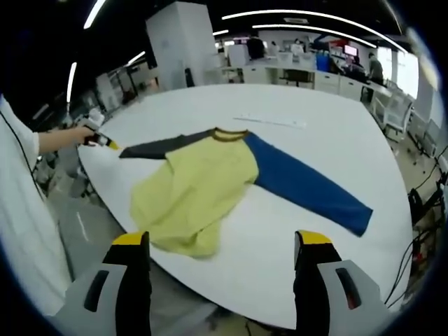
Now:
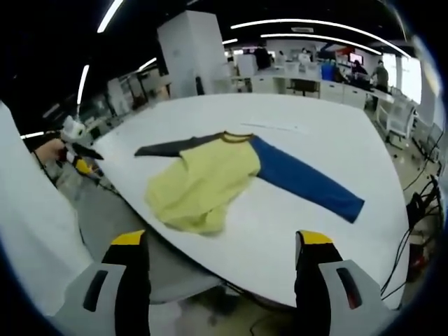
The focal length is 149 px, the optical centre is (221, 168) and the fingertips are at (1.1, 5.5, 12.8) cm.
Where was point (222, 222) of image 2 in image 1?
[215, 244]
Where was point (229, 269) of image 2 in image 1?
[223, 293]
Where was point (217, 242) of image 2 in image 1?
[210, 265]
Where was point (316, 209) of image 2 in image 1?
[321, 222]
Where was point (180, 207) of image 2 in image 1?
[168, 223]
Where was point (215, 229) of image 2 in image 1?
[207, 252]
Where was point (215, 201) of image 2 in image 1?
[206, 218]
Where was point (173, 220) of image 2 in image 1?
[160, 241]
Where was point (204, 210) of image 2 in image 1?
[194, 229]
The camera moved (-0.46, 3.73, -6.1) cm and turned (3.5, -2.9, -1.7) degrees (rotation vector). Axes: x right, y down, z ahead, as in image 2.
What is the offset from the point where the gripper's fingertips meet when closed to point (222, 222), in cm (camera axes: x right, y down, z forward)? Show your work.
Match in image 1: (215, 244)
Lens distortion: too large to triangulate
Estimated depth ~ 31.1 cm
Right of the camera ~ 0.2 cm
Down from the camera ~ 11.9 cm
Offset = (right, down, depth) - fingertips = (0.2, 11.9, 31.1) - (1.1, 5.5, 12.8) = (-0.9, 6.4, 18.3) cm
Between the fingers? no
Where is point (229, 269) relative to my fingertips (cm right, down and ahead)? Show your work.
Match in image 1: (223, 293)
Lens distortion: too large to triangulate
Estimated depth ~ 23.3 cm
Right of the camera ~ 1.5 cm
Down from the camera ~ 19.1 cm
Offset = (right, down, depth) - fingertips = (1.5, 19.1, 23.3) - (1.1, 5.5, 12.8) = (0.4, 13.6, 10.5) cm
Between the fingers? no
